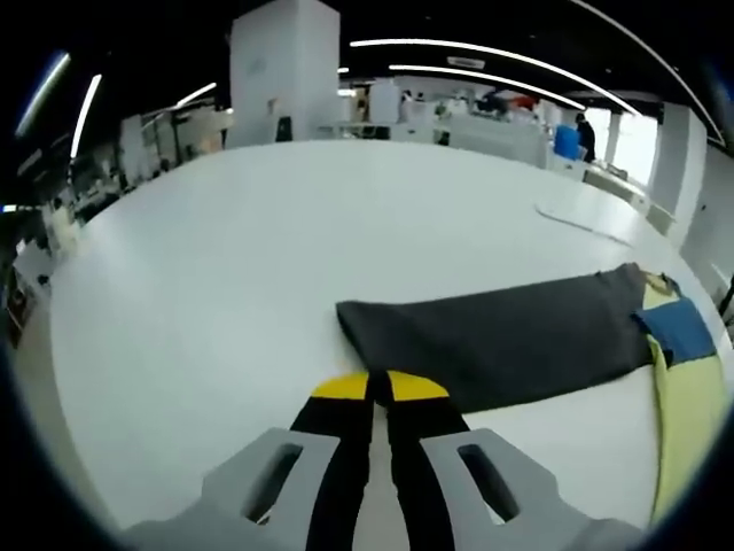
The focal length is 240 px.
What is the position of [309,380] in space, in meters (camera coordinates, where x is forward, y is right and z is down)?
(0.155, -0.048, 0.076)

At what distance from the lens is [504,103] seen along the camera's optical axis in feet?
13.686

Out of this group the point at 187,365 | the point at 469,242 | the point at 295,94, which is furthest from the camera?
the point at 295,94

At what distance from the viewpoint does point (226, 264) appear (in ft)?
0.882

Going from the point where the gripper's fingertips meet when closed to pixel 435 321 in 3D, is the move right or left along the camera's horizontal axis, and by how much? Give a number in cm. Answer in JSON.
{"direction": "right", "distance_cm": 4.8}

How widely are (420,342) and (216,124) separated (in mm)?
4686

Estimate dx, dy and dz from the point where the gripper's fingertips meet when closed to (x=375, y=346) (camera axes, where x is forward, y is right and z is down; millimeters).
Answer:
(39, 2, 1)

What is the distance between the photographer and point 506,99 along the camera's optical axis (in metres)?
4.108

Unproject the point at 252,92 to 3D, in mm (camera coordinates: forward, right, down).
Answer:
(2045, -1489, -2152)

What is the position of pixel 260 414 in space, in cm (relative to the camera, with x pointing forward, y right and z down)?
(12.8, -7.7, 9.5)

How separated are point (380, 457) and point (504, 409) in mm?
87

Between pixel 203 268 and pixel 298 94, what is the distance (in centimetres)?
269.1

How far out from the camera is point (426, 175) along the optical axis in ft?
1.793

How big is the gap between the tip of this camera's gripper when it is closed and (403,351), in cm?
4.1

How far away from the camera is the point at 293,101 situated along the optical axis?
6.846ft

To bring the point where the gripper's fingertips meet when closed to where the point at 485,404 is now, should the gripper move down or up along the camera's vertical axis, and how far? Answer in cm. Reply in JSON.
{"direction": "down", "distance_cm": 3.4}

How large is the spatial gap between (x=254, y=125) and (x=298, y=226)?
113.48 inches

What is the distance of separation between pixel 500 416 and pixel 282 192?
0.537 metres

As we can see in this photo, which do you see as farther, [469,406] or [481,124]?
[481,124]

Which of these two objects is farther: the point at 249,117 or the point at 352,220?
the point at 249,117

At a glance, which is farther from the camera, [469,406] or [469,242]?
[469,242]

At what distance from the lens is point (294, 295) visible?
22.7 cm

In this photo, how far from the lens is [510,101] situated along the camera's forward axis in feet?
13.390

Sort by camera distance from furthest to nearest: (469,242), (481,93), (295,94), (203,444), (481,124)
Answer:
(481,93) > (295,94) > (481,124) > (469,242) > (203,444)

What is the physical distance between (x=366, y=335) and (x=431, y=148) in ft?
2.852

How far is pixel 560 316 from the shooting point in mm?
179

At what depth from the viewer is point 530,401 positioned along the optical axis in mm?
129
